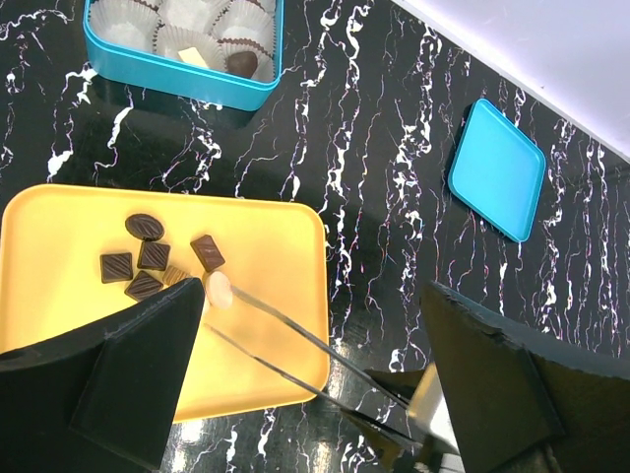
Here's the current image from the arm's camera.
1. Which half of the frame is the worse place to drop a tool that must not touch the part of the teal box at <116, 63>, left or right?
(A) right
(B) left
B
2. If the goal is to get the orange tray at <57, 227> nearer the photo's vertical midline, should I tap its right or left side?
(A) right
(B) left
B
